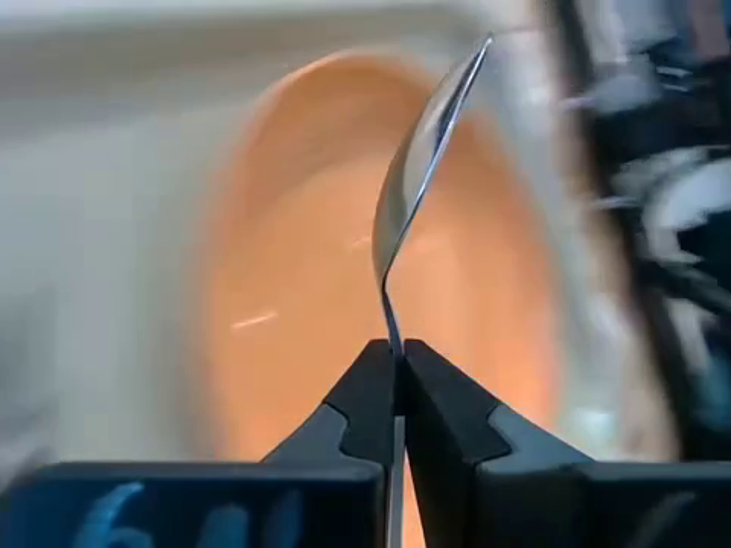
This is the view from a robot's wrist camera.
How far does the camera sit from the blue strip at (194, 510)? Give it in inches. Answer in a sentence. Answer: The blue strip at (194, 510) is at a depth of 1.4 inches.
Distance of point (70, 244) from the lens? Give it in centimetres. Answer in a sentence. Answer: The depth of point (70, 244) is 16.7 centimetres.
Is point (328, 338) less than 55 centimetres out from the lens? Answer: Yes
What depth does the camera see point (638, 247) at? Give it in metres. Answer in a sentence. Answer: The depth of point (638, 247) is 0.529 metres.
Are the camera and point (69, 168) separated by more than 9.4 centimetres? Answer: Yes
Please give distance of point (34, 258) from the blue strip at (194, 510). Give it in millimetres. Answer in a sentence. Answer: The distance of point (34, 258) from the blue strip at (194, 510) is about 158 millimetres.
